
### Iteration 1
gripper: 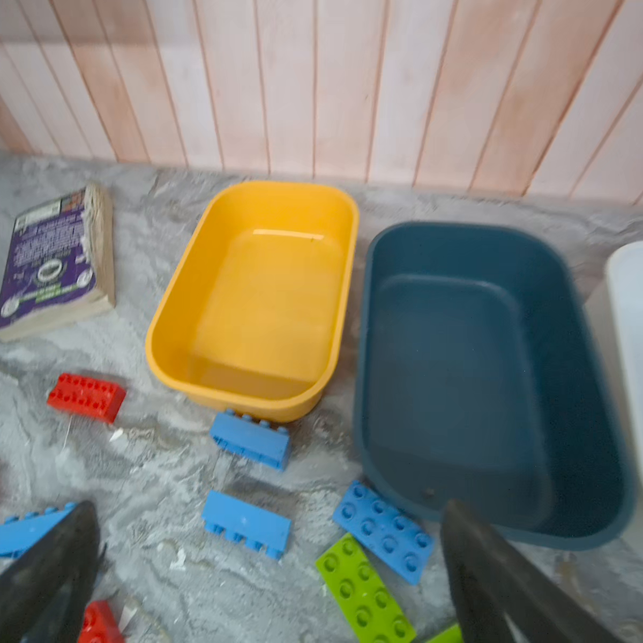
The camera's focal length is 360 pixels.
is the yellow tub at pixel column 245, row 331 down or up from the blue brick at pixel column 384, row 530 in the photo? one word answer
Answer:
Up
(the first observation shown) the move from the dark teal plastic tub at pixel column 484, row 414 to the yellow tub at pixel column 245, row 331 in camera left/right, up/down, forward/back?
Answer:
Left: 20.6 cm, then up: 6.2 cm, then forward: 7.1 cm
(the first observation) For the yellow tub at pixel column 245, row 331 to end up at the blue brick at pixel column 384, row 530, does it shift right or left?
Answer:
Right

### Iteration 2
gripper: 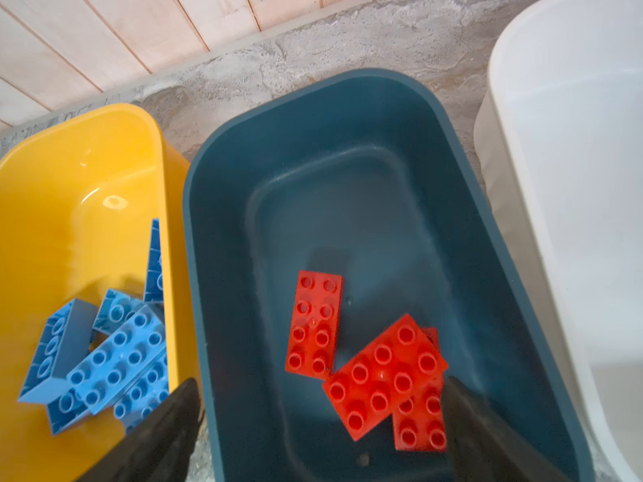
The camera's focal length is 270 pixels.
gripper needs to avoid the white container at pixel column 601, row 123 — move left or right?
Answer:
Left
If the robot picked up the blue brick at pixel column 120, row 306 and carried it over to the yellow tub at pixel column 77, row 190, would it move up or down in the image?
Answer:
Up
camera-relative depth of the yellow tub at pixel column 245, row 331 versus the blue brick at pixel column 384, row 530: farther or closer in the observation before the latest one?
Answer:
Farther

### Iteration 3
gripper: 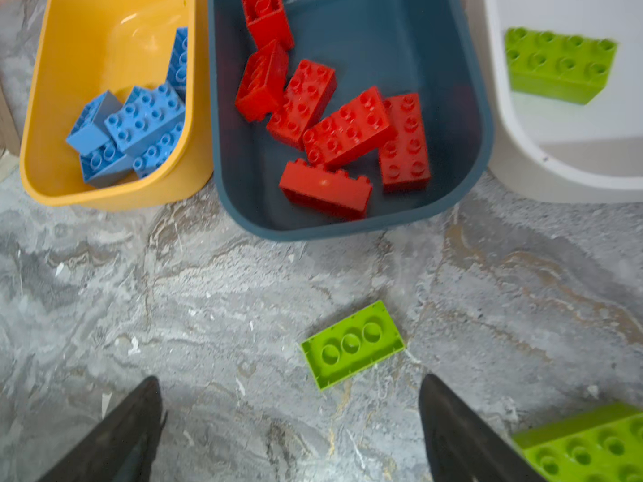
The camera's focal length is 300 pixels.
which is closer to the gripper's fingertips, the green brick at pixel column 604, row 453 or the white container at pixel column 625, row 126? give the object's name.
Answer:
The green brick
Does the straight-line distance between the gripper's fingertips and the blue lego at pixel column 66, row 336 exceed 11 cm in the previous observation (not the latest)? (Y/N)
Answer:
Y
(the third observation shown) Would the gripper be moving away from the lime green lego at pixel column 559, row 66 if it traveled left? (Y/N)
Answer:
Y
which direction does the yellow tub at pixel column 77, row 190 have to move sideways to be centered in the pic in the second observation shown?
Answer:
Right
